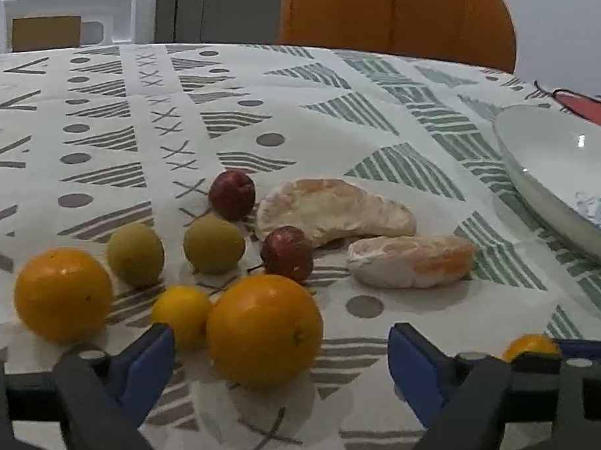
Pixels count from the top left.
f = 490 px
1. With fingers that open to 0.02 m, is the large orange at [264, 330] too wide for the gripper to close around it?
yes
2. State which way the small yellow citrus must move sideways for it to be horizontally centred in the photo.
right
